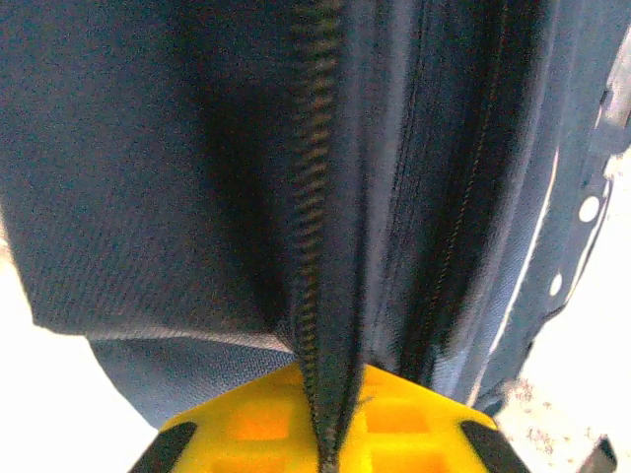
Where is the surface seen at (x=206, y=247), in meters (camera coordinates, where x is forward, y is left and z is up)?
(0.088, 0.026, -0.002)

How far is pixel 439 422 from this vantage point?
0.062 meters

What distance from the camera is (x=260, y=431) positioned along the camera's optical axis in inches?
2.50

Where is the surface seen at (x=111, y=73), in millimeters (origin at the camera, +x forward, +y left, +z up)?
(74, 40, 31)

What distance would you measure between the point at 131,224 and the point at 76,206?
0.035 feet

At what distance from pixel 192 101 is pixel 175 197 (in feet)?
0.067

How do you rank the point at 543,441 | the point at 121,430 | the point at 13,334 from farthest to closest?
the point at 543,441 > the point at 121,430 > the point at 13,334

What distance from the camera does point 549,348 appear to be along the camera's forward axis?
0.672 m

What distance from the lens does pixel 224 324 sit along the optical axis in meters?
0.092

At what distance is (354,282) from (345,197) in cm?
1.5

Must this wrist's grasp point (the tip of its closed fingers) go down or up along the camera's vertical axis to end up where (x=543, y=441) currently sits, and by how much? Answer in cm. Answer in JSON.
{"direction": "down", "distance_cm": 30.6}

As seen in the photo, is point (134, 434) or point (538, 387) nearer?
point (134, 434)

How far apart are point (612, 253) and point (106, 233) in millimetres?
802

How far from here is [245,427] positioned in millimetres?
64

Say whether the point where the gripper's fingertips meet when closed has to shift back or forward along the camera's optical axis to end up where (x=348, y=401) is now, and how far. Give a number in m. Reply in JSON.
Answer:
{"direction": "back", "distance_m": 0.024}

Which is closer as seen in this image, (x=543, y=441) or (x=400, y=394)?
(x=400, y=394)

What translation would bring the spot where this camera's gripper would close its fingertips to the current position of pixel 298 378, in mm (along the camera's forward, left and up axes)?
(-13, 6, 6)

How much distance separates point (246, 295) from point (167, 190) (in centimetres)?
3.0

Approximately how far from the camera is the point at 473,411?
0.065 meters

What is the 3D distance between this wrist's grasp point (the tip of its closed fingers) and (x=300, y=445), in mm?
36

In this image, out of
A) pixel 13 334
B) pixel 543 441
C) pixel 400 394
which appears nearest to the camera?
pixel 400 394

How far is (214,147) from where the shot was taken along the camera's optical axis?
82 mm

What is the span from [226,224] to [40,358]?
0.340 feet

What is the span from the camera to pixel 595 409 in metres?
0.613

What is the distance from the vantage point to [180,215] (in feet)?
0.277

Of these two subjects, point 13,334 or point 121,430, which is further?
point 121,430

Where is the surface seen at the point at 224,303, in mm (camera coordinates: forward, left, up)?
(91, 23, -15)
